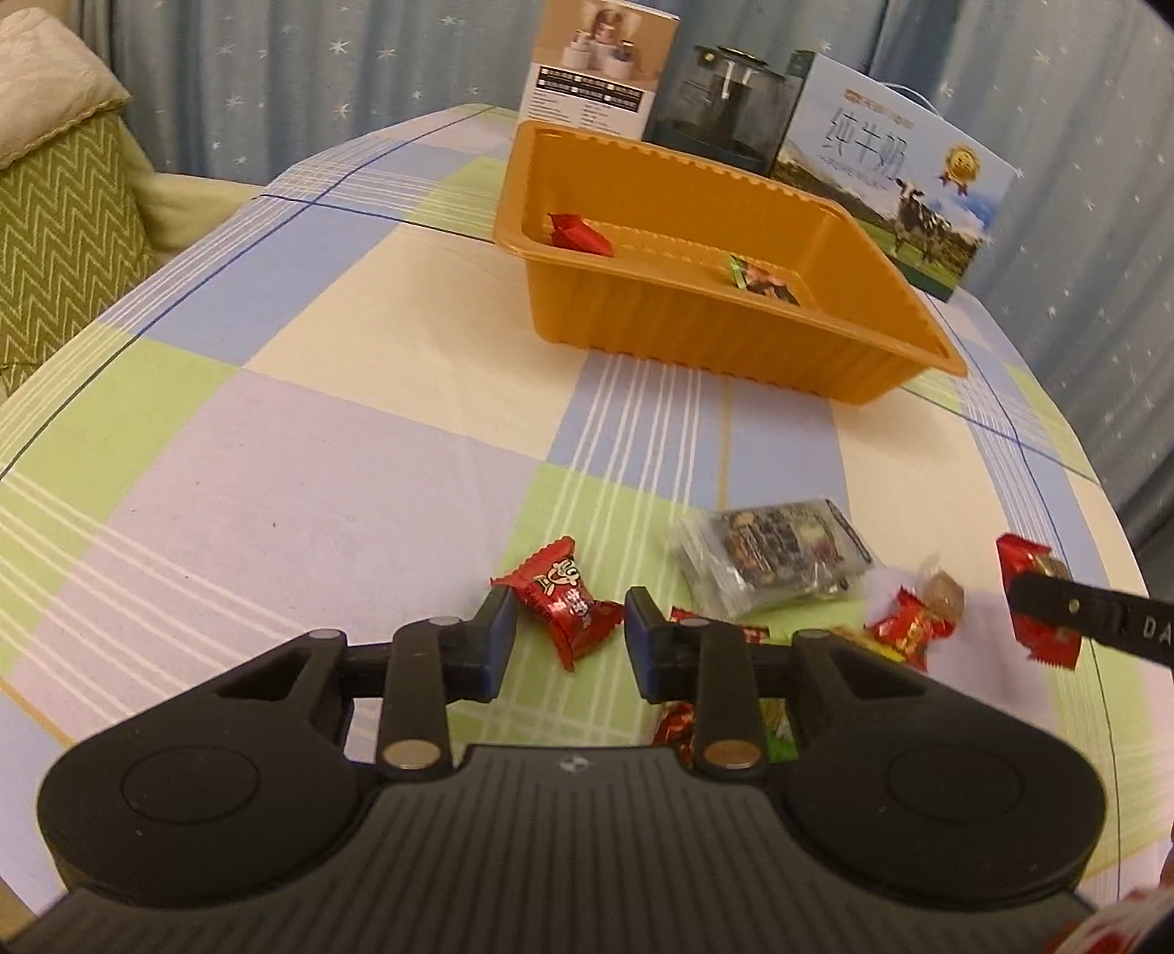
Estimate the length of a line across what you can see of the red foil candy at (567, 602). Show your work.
Physical size ≈ 3.6 cm
Edge pixels: (529, 558), (602, 642)
Size in the image = sqrt((602 - 529)^2 + (642 - 558)^2) = 111 px
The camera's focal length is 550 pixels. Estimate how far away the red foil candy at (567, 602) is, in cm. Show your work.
Depth = focal length * physical size / size in the image = 550 * 3.6 / 111 = 17.8 cm
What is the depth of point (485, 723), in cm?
14.7
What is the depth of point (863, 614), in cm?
20.5
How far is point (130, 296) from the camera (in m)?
0.230
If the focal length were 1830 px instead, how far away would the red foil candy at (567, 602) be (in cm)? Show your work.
Depth = focal length * physical size / size in the image = 1830 * 3.6 / 111 = 59.4 cm
